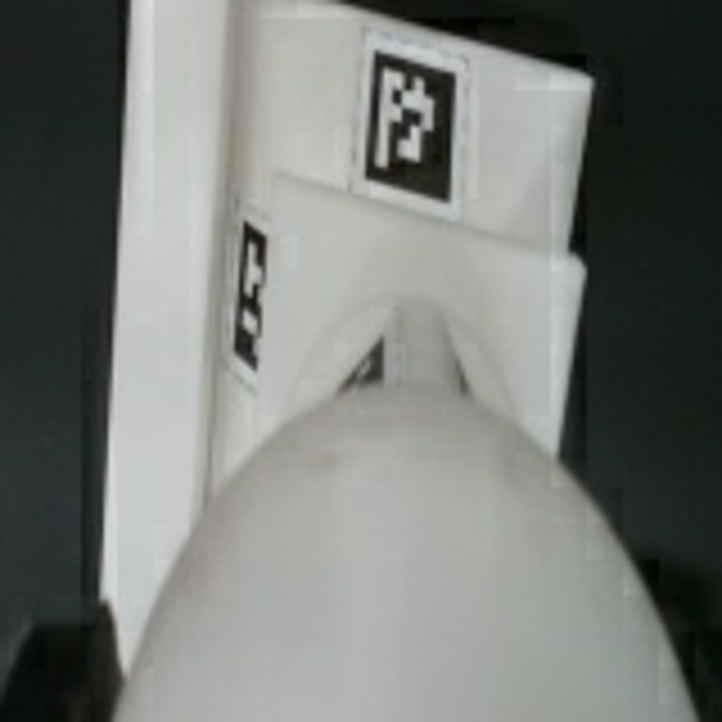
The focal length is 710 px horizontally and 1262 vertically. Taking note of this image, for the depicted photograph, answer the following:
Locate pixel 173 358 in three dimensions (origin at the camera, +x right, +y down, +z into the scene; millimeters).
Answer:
(-43, 0, 162)

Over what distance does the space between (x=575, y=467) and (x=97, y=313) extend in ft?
0.437

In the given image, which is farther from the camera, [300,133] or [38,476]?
[38,476]

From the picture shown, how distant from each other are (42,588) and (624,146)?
0.573 ft

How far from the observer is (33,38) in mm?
178

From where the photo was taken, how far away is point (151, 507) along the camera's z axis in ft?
0.555

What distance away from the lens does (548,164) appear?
0.570ft

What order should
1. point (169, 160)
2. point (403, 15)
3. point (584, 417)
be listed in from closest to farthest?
point (169, 160)
point (403, 15)
point (584, 417)

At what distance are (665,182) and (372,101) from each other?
0.079 metres

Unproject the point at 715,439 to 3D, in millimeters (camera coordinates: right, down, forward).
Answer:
(97, 12, 200)

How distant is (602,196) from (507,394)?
2.96 inches

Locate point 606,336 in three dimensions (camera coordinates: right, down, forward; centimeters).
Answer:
(6.6, -0.4, 19.4)

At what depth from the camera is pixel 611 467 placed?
20.1 cm

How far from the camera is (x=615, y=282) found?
19.1 centimetres

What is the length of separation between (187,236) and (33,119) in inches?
2.20

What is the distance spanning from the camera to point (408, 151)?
0.166 metres

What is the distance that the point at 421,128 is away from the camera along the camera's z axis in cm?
16.8

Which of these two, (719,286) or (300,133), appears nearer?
(300,133)

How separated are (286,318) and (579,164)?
9.0 cm

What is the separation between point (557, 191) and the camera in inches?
6.91

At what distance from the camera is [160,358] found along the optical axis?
0.162m

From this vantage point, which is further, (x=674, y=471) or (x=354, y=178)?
(x=674, y=471)

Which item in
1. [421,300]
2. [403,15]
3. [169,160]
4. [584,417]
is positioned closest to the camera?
[421,300]
